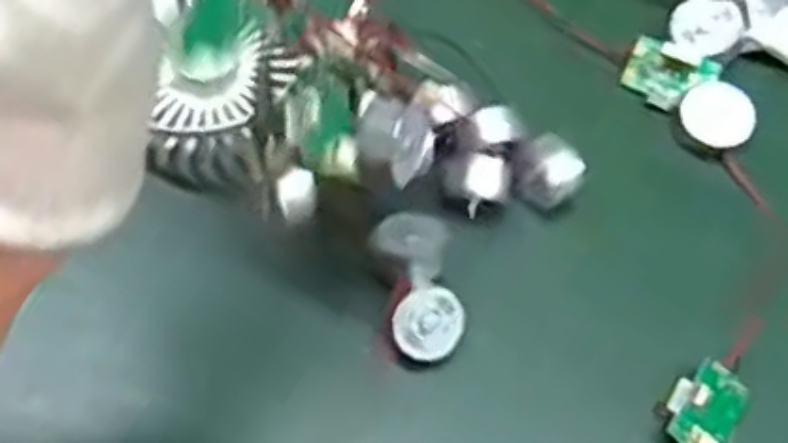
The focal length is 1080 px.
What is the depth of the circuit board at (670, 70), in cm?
39.1
